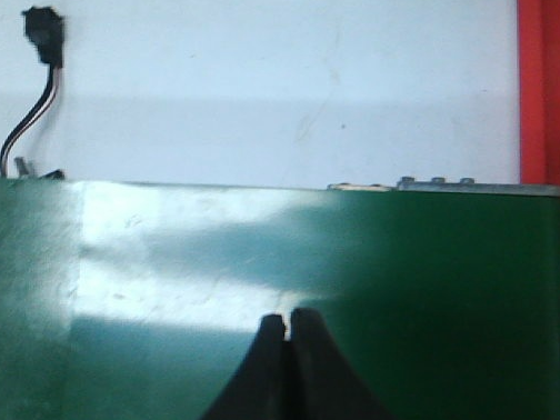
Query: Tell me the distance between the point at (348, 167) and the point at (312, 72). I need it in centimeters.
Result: I'd say 6.6 centimeters.
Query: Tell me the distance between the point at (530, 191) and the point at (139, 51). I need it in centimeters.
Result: I'd say 25.4 centimeters.
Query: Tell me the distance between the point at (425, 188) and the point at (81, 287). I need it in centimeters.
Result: I'd say 17.0 centimeters.
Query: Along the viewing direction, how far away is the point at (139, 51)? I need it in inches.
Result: I'd estimate 14.3 inches.
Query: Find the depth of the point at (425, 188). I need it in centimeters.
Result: 25.7 centimeters from the camera.
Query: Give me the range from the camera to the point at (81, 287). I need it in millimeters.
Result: Around 265 millimeters.
